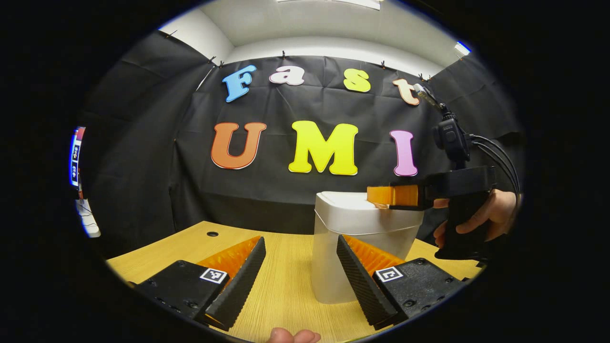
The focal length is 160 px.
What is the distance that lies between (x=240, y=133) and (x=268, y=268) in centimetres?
70.3

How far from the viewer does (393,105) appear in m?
0.737

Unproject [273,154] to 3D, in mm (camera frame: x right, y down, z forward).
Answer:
(-143, -113, 721)

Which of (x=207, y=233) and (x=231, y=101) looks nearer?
(x=207, y=233)

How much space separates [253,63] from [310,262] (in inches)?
50.05

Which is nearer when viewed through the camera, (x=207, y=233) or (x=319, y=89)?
(x=207, y=233)

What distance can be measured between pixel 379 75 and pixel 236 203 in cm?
130.7

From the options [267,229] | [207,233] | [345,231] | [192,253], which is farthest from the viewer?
[267,229]

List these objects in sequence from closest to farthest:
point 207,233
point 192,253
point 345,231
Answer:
point 345,231 < point 192,253 < point 207,233

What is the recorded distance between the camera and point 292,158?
0.722 meters

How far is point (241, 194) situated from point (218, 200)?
0.461ft

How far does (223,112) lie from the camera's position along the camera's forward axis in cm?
71.5

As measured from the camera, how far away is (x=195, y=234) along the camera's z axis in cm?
46.9

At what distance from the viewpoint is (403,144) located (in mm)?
709

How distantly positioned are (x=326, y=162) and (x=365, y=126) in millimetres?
324

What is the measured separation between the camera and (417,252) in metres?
0.406

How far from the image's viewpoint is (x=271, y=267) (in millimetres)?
378

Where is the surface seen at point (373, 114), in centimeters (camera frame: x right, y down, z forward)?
(41.0, -39.7, 74.7)

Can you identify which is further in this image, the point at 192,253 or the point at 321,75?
the point at 321,75

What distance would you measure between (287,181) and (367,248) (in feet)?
2.007

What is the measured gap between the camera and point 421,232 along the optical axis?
2.089 feet

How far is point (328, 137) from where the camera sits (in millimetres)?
733

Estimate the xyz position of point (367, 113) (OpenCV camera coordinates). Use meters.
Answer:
(0.369, -0.401, 0.753)
